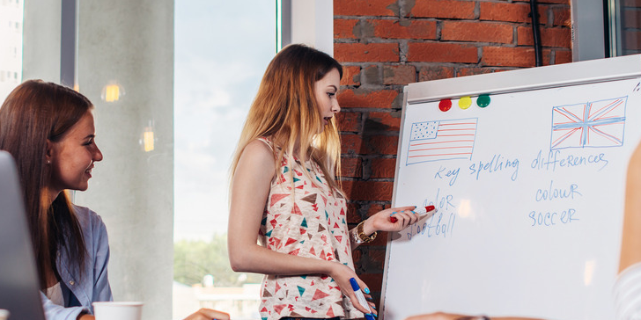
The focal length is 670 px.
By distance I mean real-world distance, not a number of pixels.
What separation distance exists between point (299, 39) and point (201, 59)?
1.35 ft

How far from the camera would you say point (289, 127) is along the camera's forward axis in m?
2.12

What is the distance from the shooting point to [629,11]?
235 cm

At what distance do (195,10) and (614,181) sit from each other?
1762 millimetres

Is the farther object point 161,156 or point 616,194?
point 161,156

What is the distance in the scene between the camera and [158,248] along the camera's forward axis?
263cm

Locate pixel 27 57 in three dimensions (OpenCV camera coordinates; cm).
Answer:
(-110, -38, 256)

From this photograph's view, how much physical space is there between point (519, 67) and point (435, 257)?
37.7 inches

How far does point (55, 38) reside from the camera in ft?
8.55

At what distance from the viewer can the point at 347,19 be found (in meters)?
2.52

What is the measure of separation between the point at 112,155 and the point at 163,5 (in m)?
0.64

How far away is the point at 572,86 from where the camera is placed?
1.96 metres

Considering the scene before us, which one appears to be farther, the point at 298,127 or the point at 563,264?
the point at 298,127

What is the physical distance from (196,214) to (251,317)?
0.47 metres

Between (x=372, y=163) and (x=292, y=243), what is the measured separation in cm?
61

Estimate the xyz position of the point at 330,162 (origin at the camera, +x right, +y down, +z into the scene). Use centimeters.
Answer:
(4, 1, 234)

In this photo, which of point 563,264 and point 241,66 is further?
point 241,66

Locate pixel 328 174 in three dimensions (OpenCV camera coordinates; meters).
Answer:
(0.03, 0.05, 2.23)

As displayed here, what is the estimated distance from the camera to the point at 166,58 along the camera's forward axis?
107 inches

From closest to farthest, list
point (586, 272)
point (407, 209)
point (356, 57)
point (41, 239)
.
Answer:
point (41, 239), point (586, 272), point (407, 209), point (356, 57)

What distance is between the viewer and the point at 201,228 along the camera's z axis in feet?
8.76

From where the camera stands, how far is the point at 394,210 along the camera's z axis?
2.12 metres

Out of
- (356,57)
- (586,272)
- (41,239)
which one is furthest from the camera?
(356,57)
